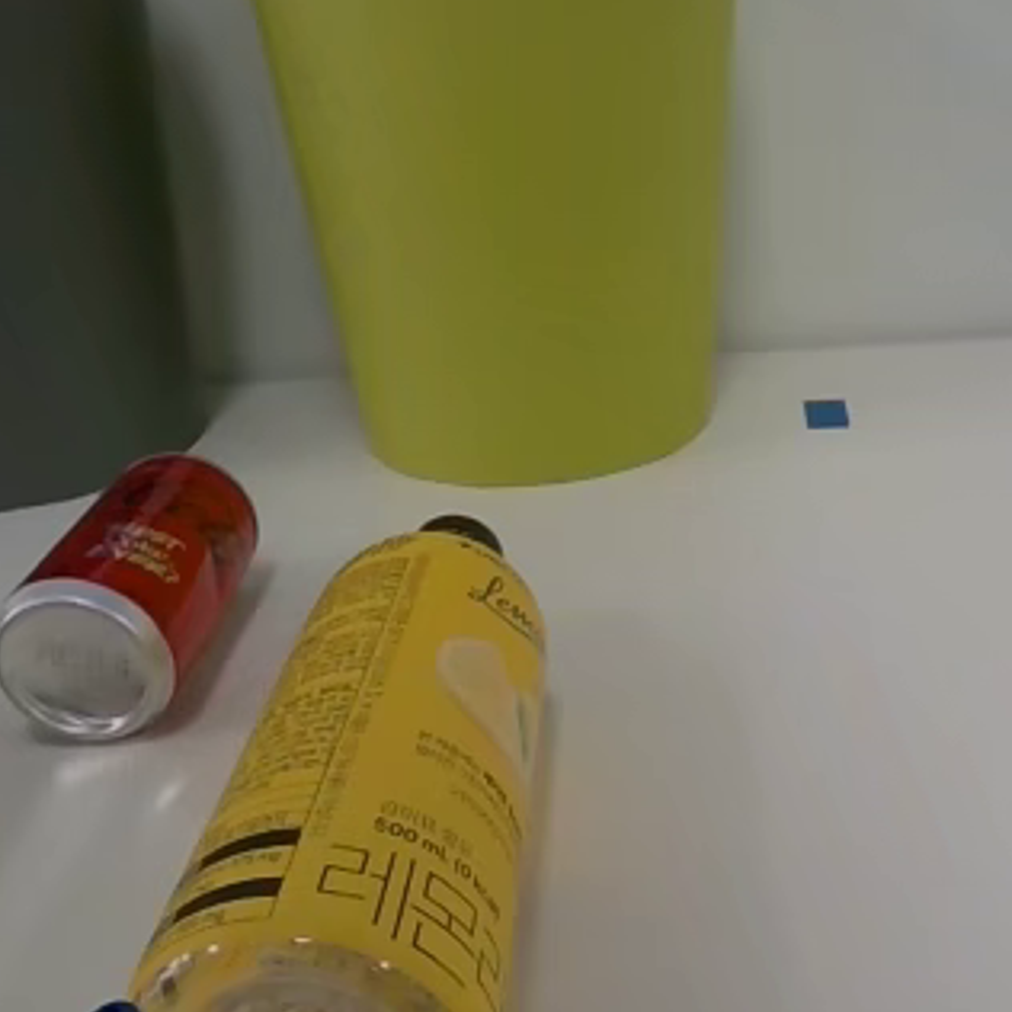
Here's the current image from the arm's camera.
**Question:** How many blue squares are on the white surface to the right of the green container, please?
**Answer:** There is one blue square there.

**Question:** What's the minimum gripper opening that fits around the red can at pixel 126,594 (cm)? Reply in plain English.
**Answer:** It's about 5.2 cm across.

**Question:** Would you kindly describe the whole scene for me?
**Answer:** A bottle with a yellow label and a red can are lying on a white surface. Behind them stand a yellow-green container and a dark grey object, in front of a pale wall. A small blue square is on the surface to the right.

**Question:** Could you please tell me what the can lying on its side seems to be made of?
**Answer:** It seems to be made of metal.

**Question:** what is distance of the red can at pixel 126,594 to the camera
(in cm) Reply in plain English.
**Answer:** Close to 34.9 cm.

